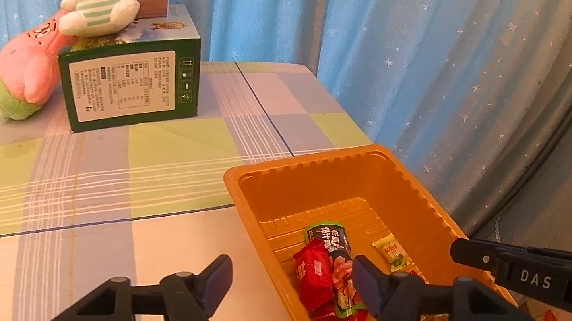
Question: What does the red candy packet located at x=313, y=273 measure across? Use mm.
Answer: My estimate is 30 millimeters.

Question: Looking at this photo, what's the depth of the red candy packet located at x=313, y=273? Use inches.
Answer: 9.9 inches from the camera.

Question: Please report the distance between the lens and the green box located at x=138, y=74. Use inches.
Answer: Somewhere near 13.3 inches.

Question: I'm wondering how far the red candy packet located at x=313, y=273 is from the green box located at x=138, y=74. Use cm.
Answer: Somewhere around 33.0 centimeters.

